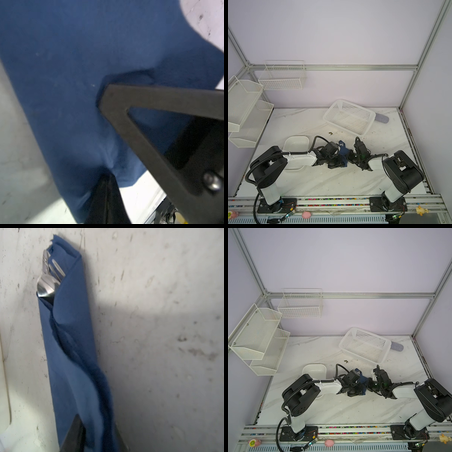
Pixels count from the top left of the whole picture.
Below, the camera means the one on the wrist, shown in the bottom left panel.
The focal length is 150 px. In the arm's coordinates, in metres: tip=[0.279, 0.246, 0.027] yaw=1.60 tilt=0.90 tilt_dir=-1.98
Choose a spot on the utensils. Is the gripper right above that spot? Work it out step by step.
Utensils: pixel (50, 276)
Spot straight below the gripper: (100, 413)
Gap right in the image ≈ -0.031 m
Gap up in the image ≈ 0.088 m
Image right, in the arm's axes = (cos(yaw), sin(yaw)) = (cos(1.60), sin(1.60)) = (-0.029, 1.000)
Image up, in the arm's axes = (-sin(yaw), cos(yaw)) = (-1.000, -0.029)
Move = gap right · image right + gap up · image up = -0.031 · (-0.029, 1.000) + 0.088 · (-1.000, -0.029) = (-0.087, -0.034) m
Target = tip + move = (0.279, 0.246) + (-0.087, -0.034) = (0.192, 0.212) m
Distance to move = √((-0.087)² + (-0.034)²) = 0.093 m
Lined up (within 0.02 m)? 0.093 ≥ 0.02, so no
